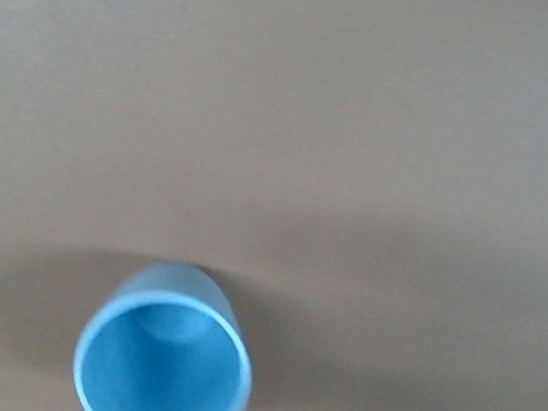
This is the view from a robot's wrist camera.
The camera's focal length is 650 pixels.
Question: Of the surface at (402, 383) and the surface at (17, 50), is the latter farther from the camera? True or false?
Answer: False.

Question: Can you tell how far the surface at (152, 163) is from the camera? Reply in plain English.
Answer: Along the camera's viewing axis, the surface at (152, 163) is 36.8cm out.

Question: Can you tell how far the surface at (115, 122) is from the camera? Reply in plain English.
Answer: The depth of the surface at (115, 122) is 36.2cm.

